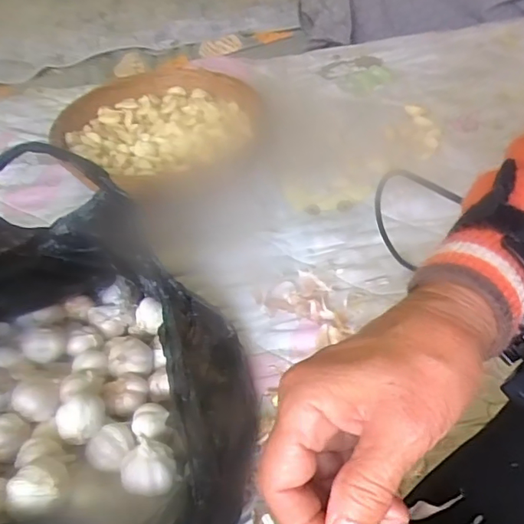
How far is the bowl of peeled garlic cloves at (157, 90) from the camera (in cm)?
65.1
